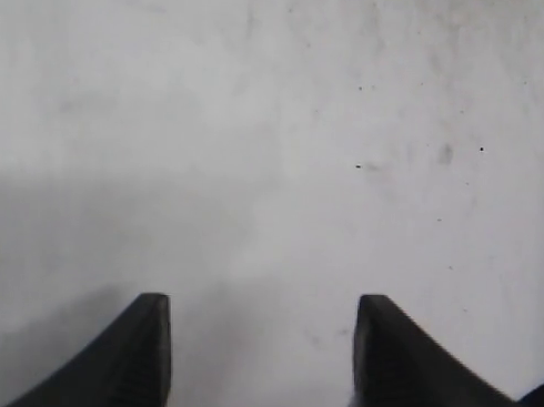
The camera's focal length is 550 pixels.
(1) Tell me how far into the scene the spot at pixel <99, 62> sits, measured from the camera. In cm, please.
Solution: About 14.6 centimeters
(2) Tell me how far into the scene the spot at pixel <76, 149> sits, measured from the camera. In cm, please.
Solution: About 13.9 centimeters
(3) Tell me how far into the scene the spot at pixel <505, 314> sits, measured from the camera. In cm, please.
Solution: About 27.6 centimeters
(4) Tell me how far into the scene the spot at pixel <293, 250> sits, measured from the camera. In cm, please.
Solution: About 18.6 centimeters
(5) Tell me how far into the scene the spot at pixel <372, 384> sits, measured from the camera. In cm, please.
Solution: About 10.9 centimeters
(6) Tell me how far into the scene the spot at pixel <460, 142> sits, measured from the camera. In cm, please.
Solution: About 26.6 centimeters
(7) How far into the scene is the spot at pixel <141, 113>, counting from the camera? In cm, please.
Solution: About 15.3 centimeters
